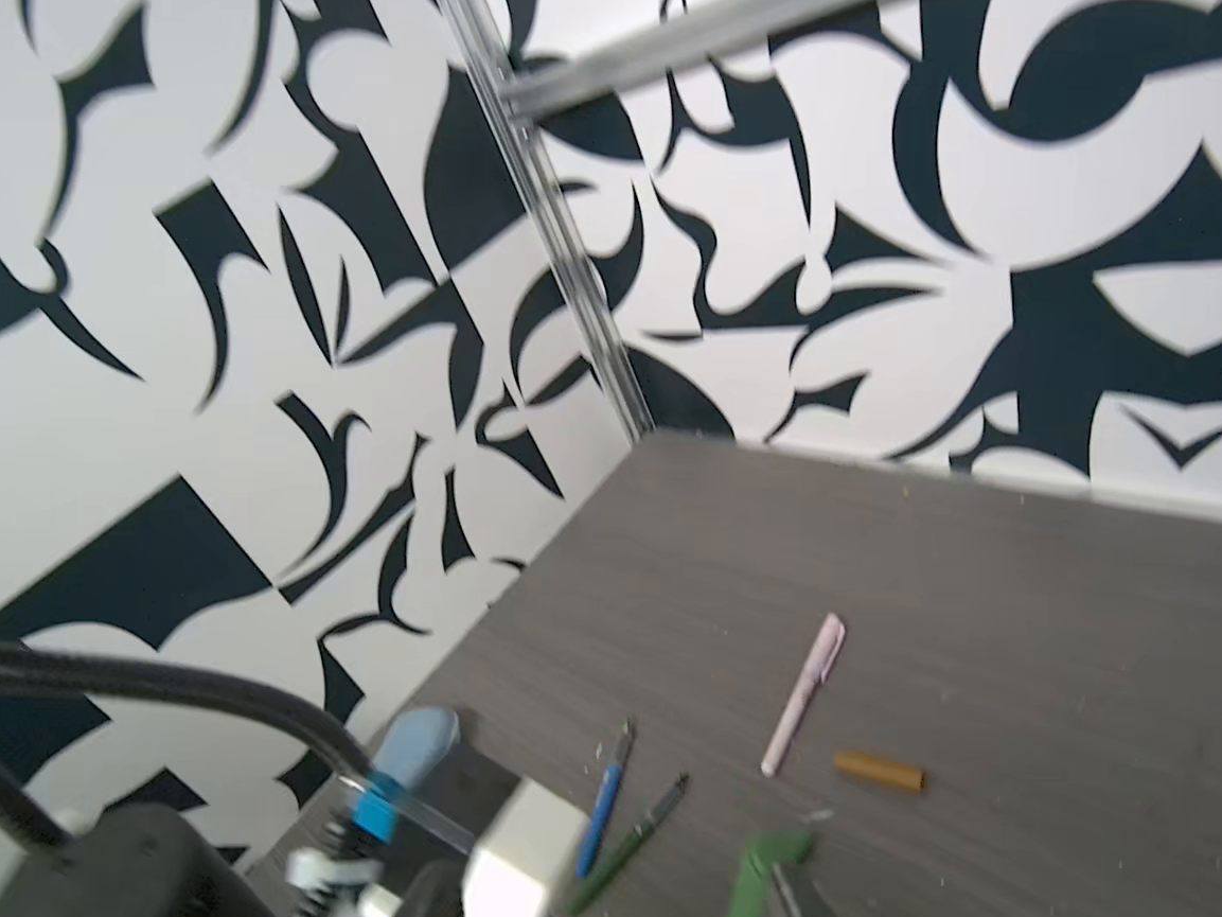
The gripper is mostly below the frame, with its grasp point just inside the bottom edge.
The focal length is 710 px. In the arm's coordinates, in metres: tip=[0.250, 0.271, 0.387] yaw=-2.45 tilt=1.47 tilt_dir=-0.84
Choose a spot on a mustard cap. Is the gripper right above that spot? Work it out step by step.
Mustard cap: at (879, 772)
Spot straight below the gripper: below the image
Gap right in the image ≈ 0.045 m
Gap up in the image ≈ 0.251 m
Image right, in the arm's axes = (cos(yaw), sin(yaw)) = (cos(-2.45), sin(-2.45)) = (-0.770, -0.638)
Image up, in the arm's axes = (-sin(yaw), cos(yaw)) = (0.638, -0.770)
Move = gap right * image right + gap up * image up = 0.045 * (-0.770, -0.638) + 0.251 * (0.638, -0.770) = (0.125, -0.222) m
Target = tip + move = (0.250, 0.271) + (0.125, -0.222) = (0.375, 0.049) m
Distance to move = sqrt(0.125^2 + (-0.222)^2) = 0.255 m
Lined up (within 0.02 m)? 0.255 >= 0.02, so no
